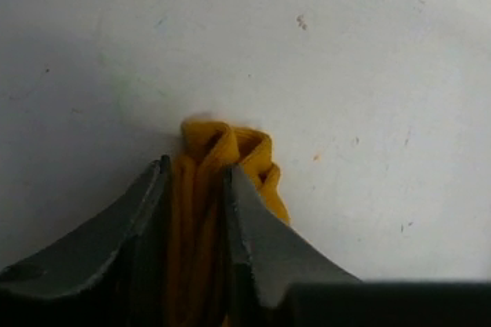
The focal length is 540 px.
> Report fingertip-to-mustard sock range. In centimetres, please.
3.8
